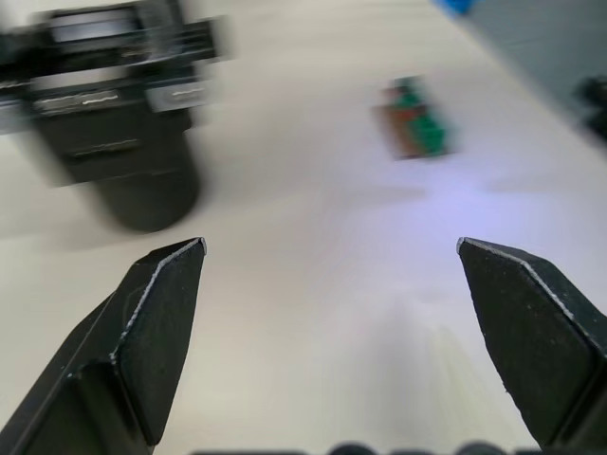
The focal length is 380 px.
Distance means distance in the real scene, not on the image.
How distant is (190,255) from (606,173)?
17.7 cm

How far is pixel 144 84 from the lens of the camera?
0.104m

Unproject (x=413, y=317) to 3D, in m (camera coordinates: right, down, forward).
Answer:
(0.037, 0.031, 0.124)

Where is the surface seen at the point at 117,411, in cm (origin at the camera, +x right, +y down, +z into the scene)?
(-3.0, 3.1, 6.1)

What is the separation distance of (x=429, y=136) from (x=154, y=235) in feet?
0.419

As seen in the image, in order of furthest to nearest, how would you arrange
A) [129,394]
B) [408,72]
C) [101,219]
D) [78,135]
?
[408,72]
[101,219]
[78,135]
[129,394]

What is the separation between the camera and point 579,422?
2.38 inches

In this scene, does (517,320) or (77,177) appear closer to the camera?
(517,320)

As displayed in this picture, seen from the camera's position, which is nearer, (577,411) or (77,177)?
(577,411)

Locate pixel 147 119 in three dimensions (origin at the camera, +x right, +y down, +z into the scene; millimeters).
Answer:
(-46, -31, 111)

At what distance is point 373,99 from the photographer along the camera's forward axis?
0.199 meters

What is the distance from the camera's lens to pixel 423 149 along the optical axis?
0.171 m

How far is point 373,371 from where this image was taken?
11.5 cm

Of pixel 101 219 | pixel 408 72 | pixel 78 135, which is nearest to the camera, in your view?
pixel 78 135

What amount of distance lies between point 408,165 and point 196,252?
0.109 m

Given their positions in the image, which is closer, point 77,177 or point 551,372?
point 551,372

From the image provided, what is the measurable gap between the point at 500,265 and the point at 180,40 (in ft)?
0.343

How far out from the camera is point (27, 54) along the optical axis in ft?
0.338

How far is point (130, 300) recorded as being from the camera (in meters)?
0.066

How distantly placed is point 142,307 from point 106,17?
9.5 centimetres

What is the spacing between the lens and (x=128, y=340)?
0.061 metres

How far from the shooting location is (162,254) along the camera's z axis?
0.265 ft

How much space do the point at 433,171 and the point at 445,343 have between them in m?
0.078
